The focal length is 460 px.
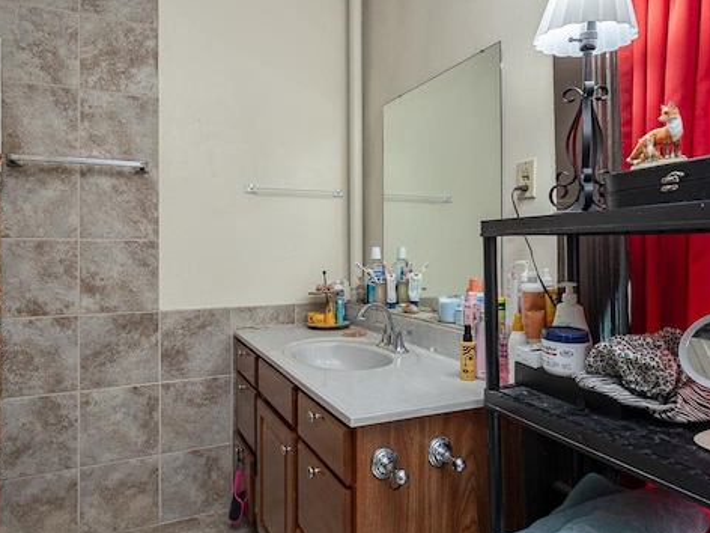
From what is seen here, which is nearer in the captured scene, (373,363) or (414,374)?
(414,374)

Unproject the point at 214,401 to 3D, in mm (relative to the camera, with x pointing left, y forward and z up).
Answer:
(609, 1942, -576)

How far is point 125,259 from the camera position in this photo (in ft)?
5.80

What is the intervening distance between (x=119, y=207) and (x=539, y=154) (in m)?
1.52

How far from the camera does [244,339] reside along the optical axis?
1805mm

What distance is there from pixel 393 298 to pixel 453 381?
2.17 feet

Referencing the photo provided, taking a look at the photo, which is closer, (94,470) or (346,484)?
(346,484)

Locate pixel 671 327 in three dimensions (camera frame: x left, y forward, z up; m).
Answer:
(-0.61, 0.97, -0.12)

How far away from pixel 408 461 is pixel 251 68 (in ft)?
5.56

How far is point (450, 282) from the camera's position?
1.65 m

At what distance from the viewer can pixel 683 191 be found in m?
0.71

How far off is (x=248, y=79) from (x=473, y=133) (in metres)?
1.03

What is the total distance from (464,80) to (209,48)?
1.08 metres

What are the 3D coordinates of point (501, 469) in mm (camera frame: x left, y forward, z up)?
(-316, 1067, -442)

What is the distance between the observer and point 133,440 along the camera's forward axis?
181cm

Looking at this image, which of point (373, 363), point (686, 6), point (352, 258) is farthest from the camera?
point (352, 258)

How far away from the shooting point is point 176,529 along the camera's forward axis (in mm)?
1837

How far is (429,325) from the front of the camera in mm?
1624

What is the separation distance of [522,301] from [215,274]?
1263 mm

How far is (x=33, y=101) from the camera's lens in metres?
1.60

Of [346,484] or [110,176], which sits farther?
[110,176]

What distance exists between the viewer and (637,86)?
101cm

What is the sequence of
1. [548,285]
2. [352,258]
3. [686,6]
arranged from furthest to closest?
1. [352,258]
2. [548,285]
3. [686,6]
